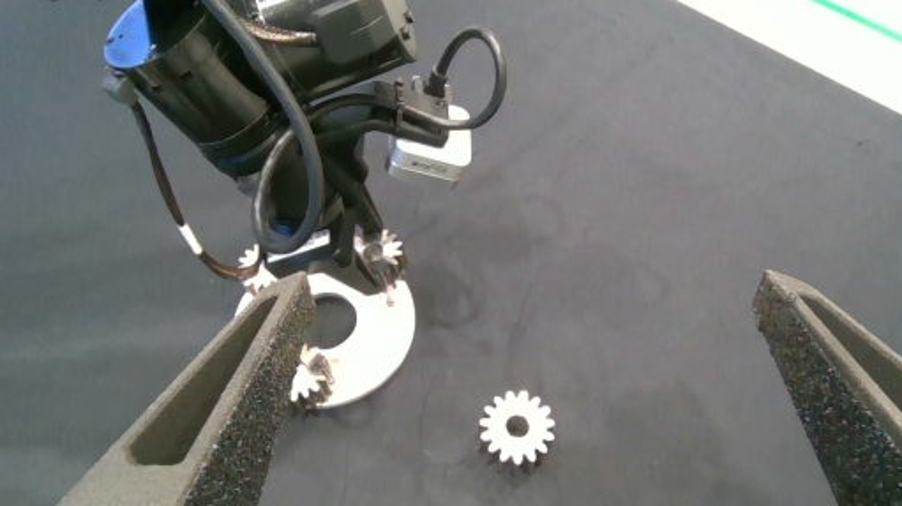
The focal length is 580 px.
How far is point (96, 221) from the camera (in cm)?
49.2
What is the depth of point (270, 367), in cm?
10.1
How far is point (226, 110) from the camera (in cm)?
28.2
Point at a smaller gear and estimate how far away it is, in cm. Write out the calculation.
Pixel: (518, 424)
Edge pixels: (517, 394), (517, 464)
Span in the image = 464 - 394 = 70 px
Physical span ≈ 4.9 cm
Distance from the camera = focal length · physical span / span in the image = 580 · 4.9 / 70 = 40.6 cm
